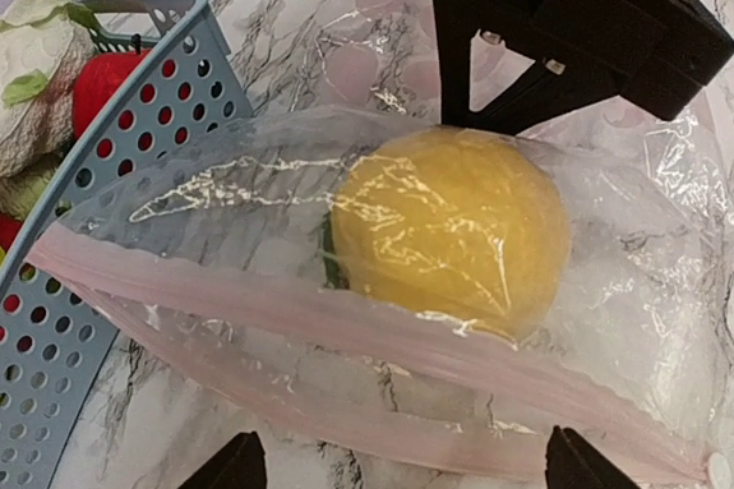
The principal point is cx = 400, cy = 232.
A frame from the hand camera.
Assuming camera axes x right, y down, z forward, what's the position vector of the lemon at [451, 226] with respect to the gripper fingertips, in cm? (1.2, -5.5, 1.8)
